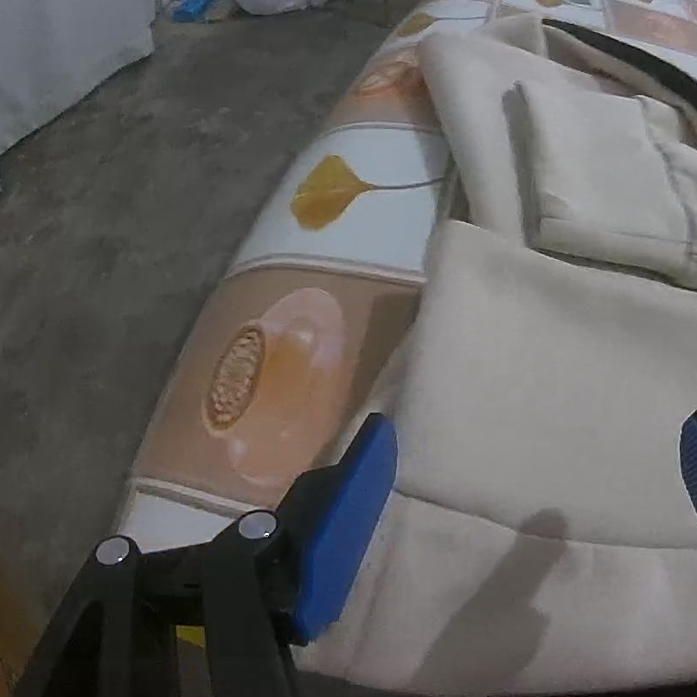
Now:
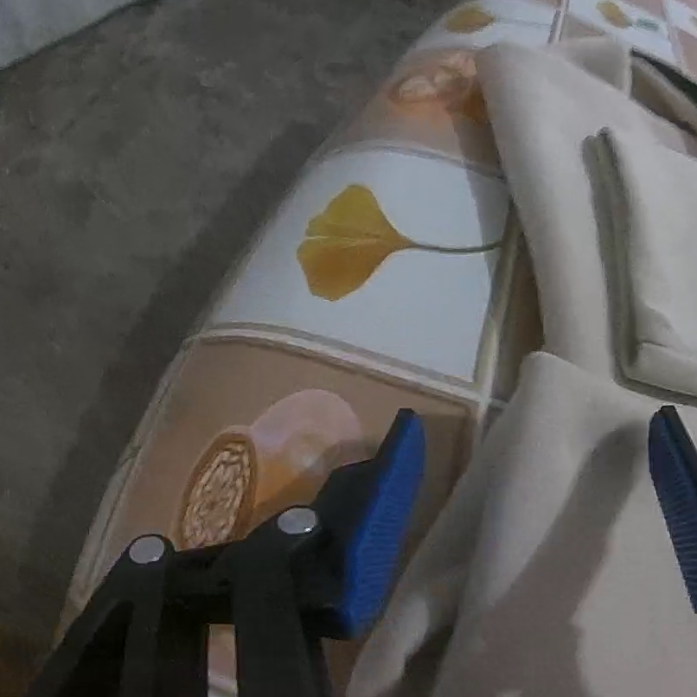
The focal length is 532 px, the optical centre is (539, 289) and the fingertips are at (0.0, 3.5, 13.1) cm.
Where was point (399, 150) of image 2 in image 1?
[360, 127]
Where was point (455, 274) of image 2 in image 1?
[408, 201]
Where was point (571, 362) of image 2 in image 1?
[478, 227]
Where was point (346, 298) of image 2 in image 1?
[327, 227]
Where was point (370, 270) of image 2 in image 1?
[344, 207]
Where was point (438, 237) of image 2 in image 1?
[394, 180]
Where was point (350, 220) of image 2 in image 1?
[327, 179]
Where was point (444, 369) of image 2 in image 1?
[403, 265]
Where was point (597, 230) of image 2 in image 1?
[513, 153]
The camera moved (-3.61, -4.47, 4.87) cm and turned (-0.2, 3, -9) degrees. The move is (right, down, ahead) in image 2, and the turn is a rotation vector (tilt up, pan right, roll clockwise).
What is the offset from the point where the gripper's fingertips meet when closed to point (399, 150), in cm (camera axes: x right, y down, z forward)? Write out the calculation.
Same point in image 1: (360, 127)
Lens distortion: too large to triangulate
Depth by eye ≈ 20.3 cm
Right of the camera ≈ -5.6 cm
Down from the camera ≈ -5.6 cm
Offset = (right, down, depth) - fingertips = (-5.6, -5.6, 20.3) - (0.0, 3.5, 13.1) = (-5.6, -9.1, 7.2) cm
Between the fingers? no
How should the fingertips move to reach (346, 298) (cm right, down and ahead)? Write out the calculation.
Same point in image 1: (327, 227)
Lens distortion: too large to triangulate
Depth by eye ≈ 15.8 cm
Right of the camera ≈ -6.0 cm
Down from the camera ≈ 0.3 cm
Offset = (right, down, depth) - fingertips = (-6.0, 0.3, 15.8) - (0.0, 3.5, 13.1) = (-6.0, -3.2, 2.7) cm
Between the fingers? no
